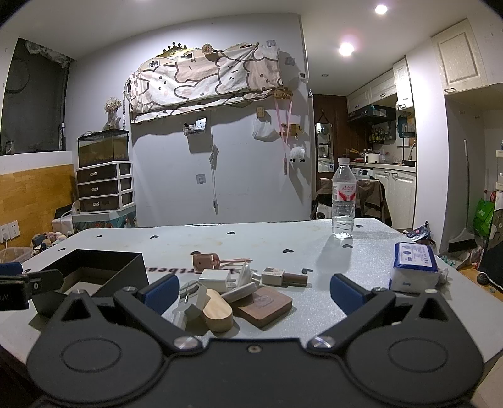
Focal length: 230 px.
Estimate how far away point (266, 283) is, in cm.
41.9
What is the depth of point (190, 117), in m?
1.252
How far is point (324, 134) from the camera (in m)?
3.292
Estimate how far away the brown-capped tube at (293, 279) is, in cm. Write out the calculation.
Real span ~ 4.5 cm
Edge pixels: (282, 278), (307, 281)
Span in the image = sqrt((307 - 282)**2 + (281 - 278)**2) = 25 px
Depth = focal length * real span / span in the image = 230 * 4.5 / 25 = 41.4 cm
